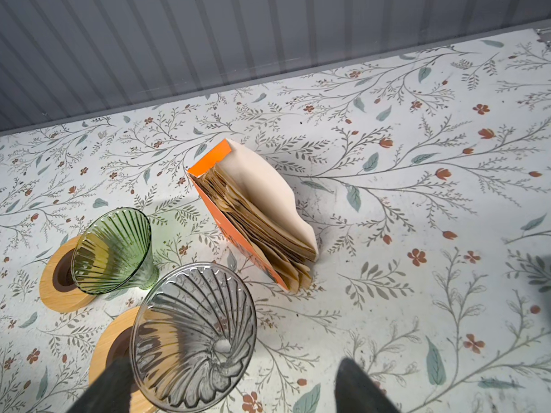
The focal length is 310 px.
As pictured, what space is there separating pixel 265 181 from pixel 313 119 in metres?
0.192

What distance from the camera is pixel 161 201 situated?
43.5cm

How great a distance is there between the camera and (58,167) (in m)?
0.529

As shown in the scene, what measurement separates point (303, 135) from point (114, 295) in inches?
12.87

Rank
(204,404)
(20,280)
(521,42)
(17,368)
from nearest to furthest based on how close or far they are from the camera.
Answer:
(204,404)
(17,368)
(20,280)
(521,42)

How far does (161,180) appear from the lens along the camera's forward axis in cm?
45.9

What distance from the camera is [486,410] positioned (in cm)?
25.9

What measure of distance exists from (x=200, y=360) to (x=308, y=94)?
39.1 cm

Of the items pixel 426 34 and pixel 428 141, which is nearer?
pixel 428 141

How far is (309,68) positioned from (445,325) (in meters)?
0.429

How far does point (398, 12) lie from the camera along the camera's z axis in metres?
0.494

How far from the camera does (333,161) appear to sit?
415 millimetres

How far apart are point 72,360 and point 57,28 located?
20.87 inches

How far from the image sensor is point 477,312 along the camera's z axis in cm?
29.6

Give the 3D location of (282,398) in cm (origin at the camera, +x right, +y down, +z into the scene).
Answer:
(0.3, 16.1, 28.1)

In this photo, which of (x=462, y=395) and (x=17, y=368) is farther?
(x=17, y=368)

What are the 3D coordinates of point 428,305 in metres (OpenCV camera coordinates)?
(0.136, 0.085, 0.304)

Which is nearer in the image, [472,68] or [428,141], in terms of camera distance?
[428,141]

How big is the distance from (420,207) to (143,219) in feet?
1.000

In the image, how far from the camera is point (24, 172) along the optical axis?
54.4 centimetres

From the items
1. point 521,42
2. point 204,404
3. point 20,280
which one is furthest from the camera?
point 521,42

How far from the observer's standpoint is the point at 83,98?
62.0 centimetres

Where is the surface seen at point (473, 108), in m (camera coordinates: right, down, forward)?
(0.242, -0.116, 0.418)
